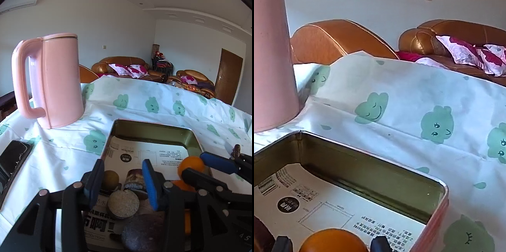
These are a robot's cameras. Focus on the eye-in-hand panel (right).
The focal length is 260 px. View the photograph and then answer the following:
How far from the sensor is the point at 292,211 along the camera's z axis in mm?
197

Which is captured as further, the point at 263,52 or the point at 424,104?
the point at 424,104

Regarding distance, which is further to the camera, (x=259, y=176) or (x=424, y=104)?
(x=424, y=104)

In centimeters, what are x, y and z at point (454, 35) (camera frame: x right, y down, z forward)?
(82.7, -99.4, 261.3)

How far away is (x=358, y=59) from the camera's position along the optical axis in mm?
418

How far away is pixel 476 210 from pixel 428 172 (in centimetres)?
6.6

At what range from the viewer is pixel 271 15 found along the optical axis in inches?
11.64

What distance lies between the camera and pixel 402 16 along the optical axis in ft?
8.57

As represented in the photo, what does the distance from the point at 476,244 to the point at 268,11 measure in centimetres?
34.0

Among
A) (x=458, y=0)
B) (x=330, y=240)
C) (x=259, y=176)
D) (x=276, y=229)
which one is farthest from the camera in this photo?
(x=458, y=0)

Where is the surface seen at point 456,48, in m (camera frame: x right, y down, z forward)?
(0.742, -0.754, 2.321)

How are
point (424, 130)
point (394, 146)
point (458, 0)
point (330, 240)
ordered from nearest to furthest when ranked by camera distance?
point (330, 240)
point (394, 146)
point (424, 130)
point (458, 0)

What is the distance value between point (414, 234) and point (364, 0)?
2550mm

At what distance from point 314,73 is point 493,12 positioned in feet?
11.71

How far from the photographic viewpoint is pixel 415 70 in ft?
1.30

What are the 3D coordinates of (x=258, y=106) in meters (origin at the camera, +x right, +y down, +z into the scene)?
(-0.160, -0.031, 0.321)

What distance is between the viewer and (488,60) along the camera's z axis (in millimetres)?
2450

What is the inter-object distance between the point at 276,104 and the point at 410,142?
18.7cm

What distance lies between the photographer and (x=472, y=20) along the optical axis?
3.03 metres

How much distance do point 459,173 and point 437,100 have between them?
0.421 feet

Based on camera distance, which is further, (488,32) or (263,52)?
(488,32)

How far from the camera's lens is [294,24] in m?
2.13

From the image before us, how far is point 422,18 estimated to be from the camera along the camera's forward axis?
272.5cm
